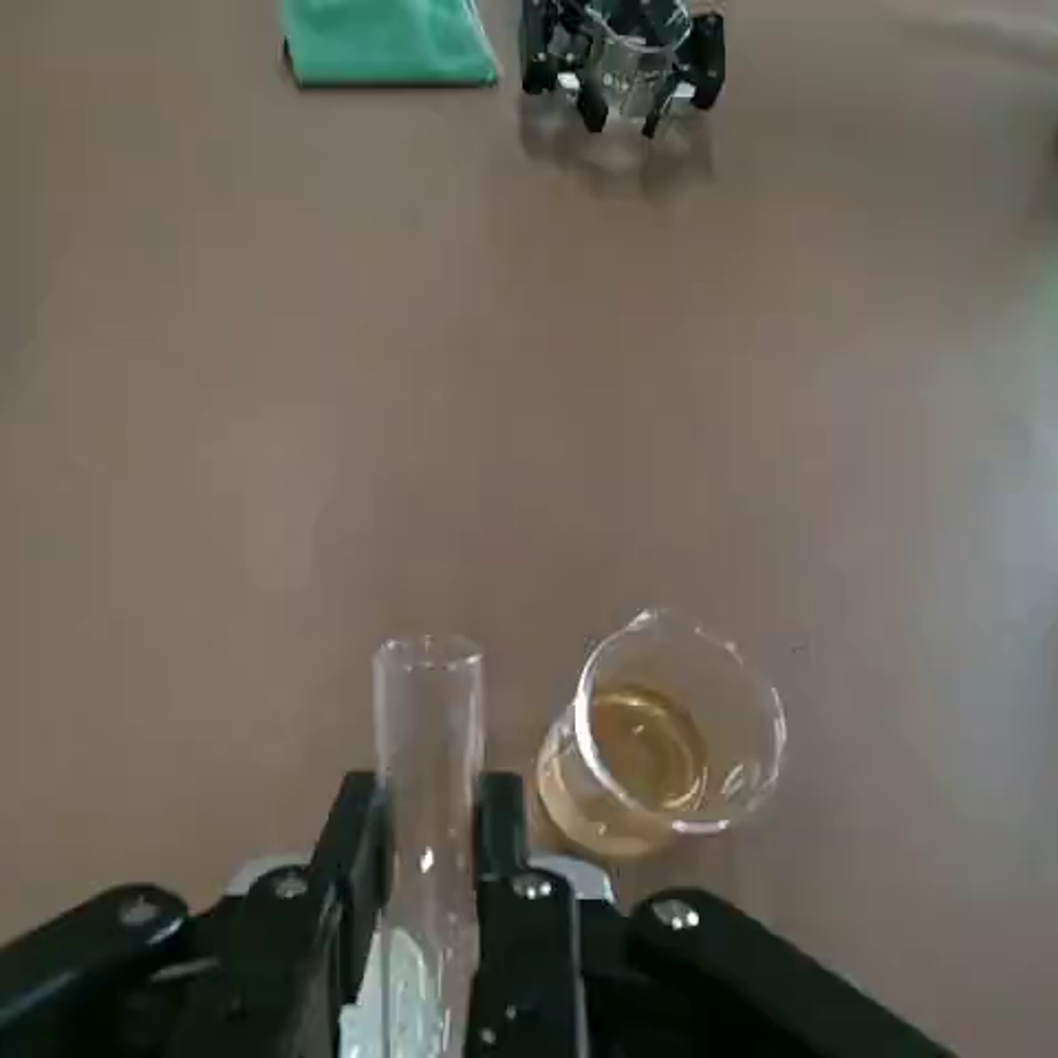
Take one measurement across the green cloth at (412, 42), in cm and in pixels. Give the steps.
Actual size ≈ 14.2 cm
Endpoints: (287, 42), (488, 42)
Size in pixels = 488 - 287 = 201 px
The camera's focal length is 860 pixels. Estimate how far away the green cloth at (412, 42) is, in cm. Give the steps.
Depth = focal length * actual size / size in pixels = 860 * 14.2 / 201 = 60.8 cm
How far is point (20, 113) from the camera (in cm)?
52.8
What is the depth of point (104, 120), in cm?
53.5
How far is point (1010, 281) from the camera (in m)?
0.588
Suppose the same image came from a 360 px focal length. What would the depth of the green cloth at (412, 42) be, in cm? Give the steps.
Depth = focal length * actual size / size in pixels = 360 * 14.2 / 201 = 25.4 cm
